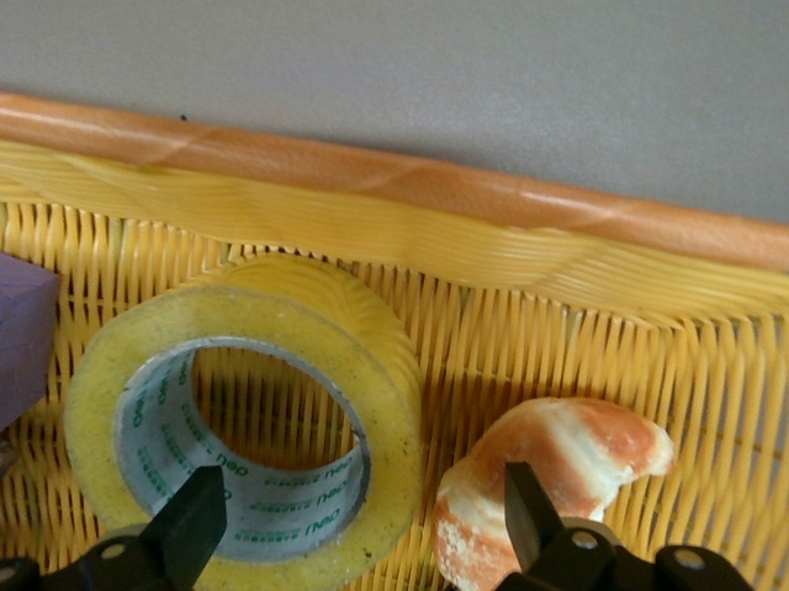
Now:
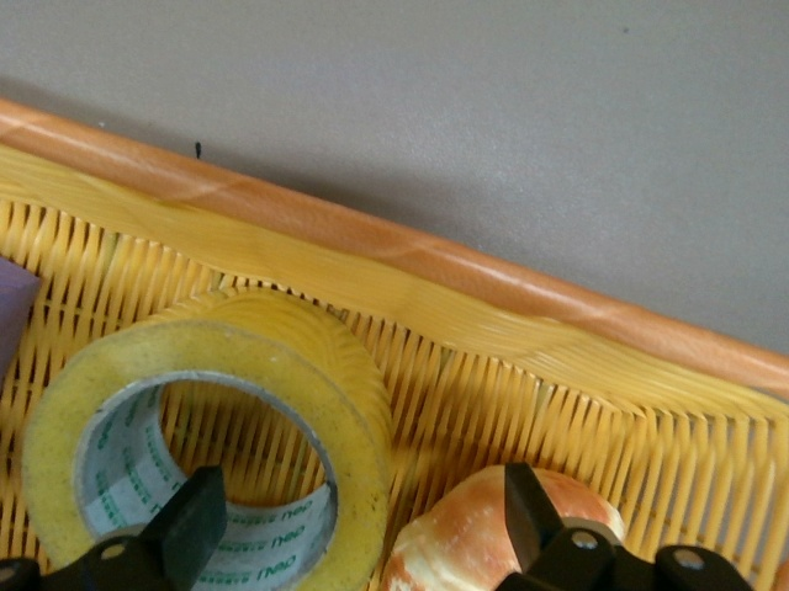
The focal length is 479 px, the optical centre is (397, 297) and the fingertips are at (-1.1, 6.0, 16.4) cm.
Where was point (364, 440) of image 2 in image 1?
[385, 385]
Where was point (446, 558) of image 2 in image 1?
[489, 496]
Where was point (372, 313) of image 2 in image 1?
[382, 261]
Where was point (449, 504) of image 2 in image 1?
[487, 443]
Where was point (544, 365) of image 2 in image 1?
[567, 288]
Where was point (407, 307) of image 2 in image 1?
[412, 246]
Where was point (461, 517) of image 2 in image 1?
[500, 454]
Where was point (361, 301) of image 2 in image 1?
[367, 248]
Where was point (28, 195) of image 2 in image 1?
[30, 193]
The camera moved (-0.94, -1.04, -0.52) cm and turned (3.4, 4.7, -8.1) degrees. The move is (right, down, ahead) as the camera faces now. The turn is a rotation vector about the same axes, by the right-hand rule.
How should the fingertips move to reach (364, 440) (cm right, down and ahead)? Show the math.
Match in image 1: (385, 385)
Lens distortion: small
Without the rotation = (385, 385) rotated by (-3.4, -4.7, 8.1) degrees = (331, 410)
Disparity in x = 331 − 364 = -33 px
Pixels from centre = 331 − 397 = -66 px
Depth = (focal length × move right − pixels from centre × move ahead) / disparity = (479 × (-0.94) − (-66) × (-0.52)) / (-33) = (-450.26 − 34.32) / (-33) = -484.58 / (-33) = 14.7 cm
Right of the camera = (x − centre x) × depth / focal length = (364 − 397) × 14.7 / 479 = -1.0 cm
Down from the camera = (y − centre y) × depth / focal length = (440 − 297) × 14.7 / 479 = 4.4 cm
Offset = (right, down, depth) − fingertips = (-1.0, 4.4, 14.7) − (-1.1, 6.0, 16.4) = (0.1, -1.6, -1.7) cm
Would the fingertips close on that exact spot? maybe
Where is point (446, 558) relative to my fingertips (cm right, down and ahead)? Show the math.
Match in image 1: (489, 496)
Lens distortion: small
Without the rotation = (489, 496) rotated by (-3.4, -4.7, 8.1) degrees = (420, 536)
Disparity in x = 420 − 446 = -26 px
Pixels from centre = 420 − 397 = 23 px
Depth = (focal length × move right − pixels from centre × move ahead) / disparity = (479 × (-0.94) − 23 × (-0.52)) / (-26) = (-450.26 − (-11.96)) / (-26) = -438.3 / (-26) = 16.9 cm
Right of the camera = (x − centre x) × depth / focal length = (446 − 397) × 16.9 / 479 = 1.7 cm
Down from the camera = (y − centre y) × depth / focal length = (558 − 297) × 16.9 / 479 = 9.2 cm
Offset = (right, down, depth) − fingertips = (1.7, 9.2, 16.9) − (-1.1, 6.0, 16.4) = (2.8, 3.2, 0.5) cm
Would the fingertips close on that exact spot? no
